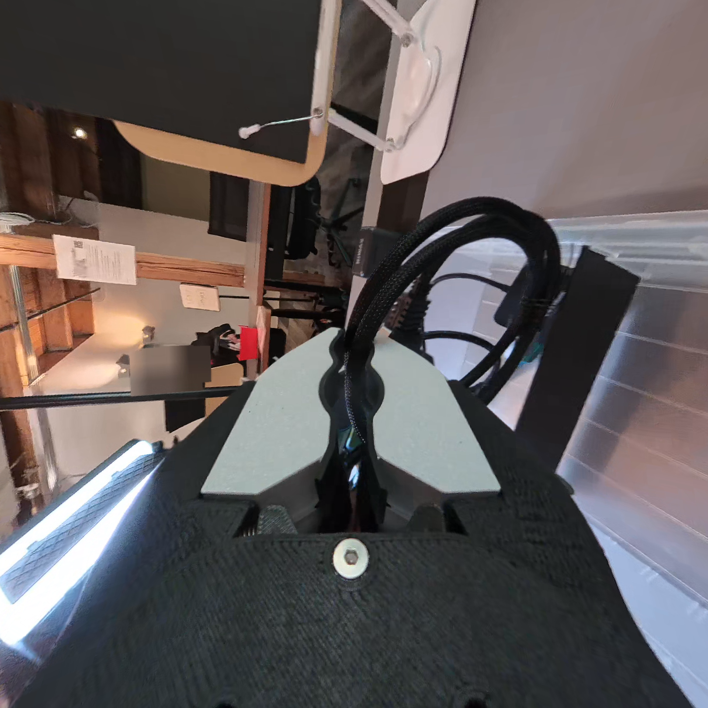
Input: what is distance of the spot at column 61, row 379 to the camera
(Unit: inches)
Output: 158.4 in
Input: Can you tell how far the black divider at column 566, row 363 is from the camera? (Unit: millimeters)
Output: 198 mm
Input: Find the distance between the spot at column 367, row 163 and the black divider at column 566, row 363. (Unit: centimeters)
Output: 231.3 cm
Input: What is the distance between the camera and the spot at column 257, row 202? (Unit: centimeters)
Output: 162.9 cm
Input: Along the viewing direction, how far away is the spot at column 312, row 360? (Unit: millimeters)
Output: 104 mm
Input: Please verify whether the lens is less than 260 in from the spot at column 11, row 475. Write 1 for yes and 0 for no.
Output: 1
